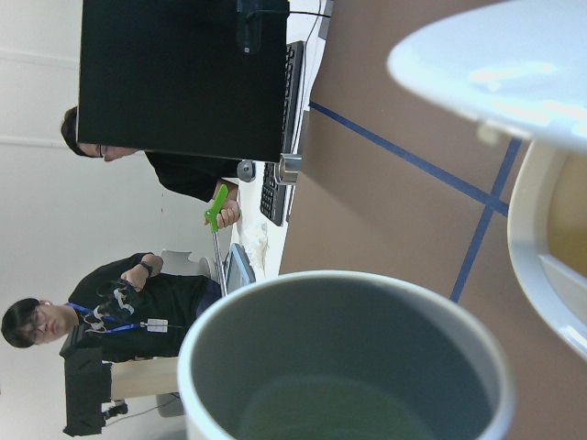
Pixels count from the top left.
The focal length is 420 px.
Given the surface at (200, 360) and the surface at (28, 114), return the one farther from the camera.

surface at (28, 114)

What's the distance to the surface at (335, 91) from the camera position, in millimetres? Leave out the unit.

623

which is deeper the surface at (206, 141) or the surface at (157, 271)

surface at (157, 271)

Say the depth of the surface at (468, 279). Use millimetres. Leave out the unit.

384

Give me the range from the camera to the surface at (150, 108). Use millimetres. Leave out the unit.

641

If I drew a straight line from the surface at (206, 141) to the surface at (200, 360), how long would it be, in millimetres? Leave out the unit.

594

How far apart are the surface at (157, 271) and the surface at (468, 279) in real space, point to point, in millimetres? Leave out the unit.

1742

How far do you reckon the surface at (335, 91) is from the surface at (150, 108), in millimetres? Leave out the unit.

278

